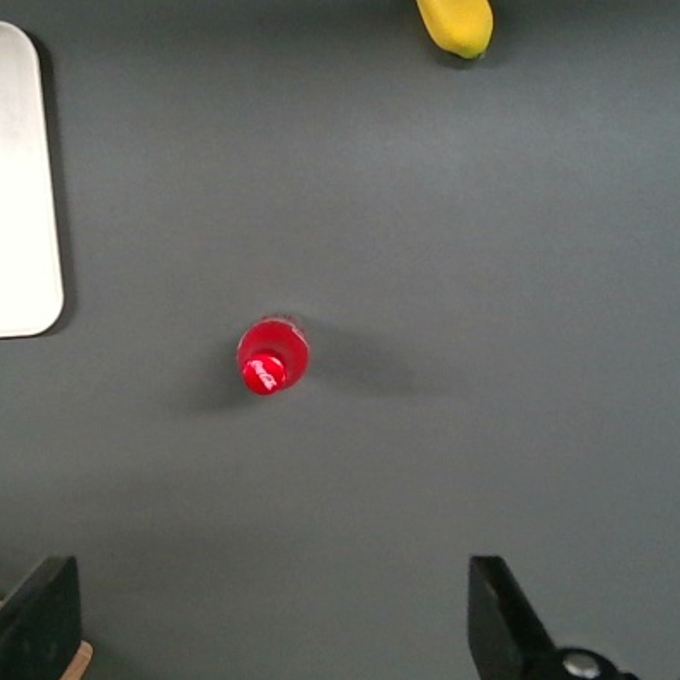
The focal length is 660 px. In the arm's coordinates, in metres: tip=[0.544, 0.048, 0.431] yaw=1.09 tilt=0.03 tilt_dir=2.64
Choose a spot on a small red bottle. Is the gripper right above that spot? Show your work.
Small red bottle: at (272, 356)
Spot straight below the gripper: (298, 362)
Offset right in the picture ≈ -0.019 m
Offset up in the picture ≈ 0.010 m
Picture right, in the arm's axes = (cos(yaw), sin(yaw)) = (cos(1.09), sin(1.09)) = (0.462, 0.887)
Picture up, in the arm's axes = (-sin(yaw), cos(yaw)) = (-0.887, 0.462)
Move = offset right · picture right + offset up · picture up = -0.019 · (0.462, 0.887) + 0.010 · (-0.887, 0.462) = (-0.018, -0.012) m
Target = tip + move = (0.544, 0.048) + (-0.018, -0.012) = (0.526, 0.036) m
Length of the move = √((-0.018)² + (-0.012)²) = 0.022 m
Lined up (within 0.02 m)? 0.022 ≥ 0.02, so no
